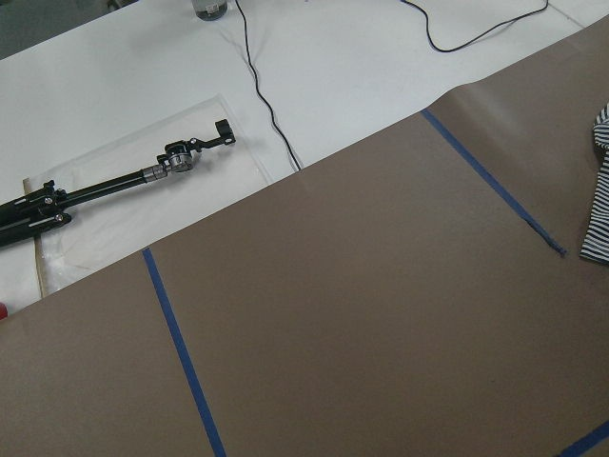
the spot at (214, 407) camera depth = 17.5 inches
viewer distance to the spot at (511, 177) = 20.7 inches
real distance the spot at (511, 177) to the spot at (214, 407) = 16.6 inches
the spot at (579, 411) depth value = 15.7 inches
